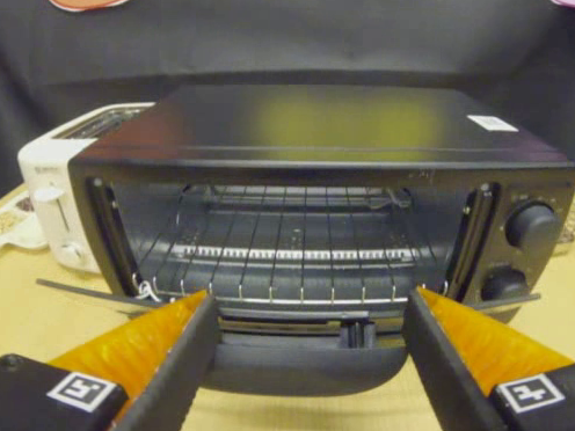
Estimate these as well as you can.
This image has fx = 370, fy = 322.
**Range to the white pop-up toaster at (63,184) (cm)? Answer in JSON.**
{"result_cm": 30.6}

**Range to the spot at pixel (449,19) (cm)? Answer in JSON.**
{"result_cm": 53.4}

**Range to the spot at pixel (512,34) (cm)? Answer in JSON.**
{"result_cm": 53.1}

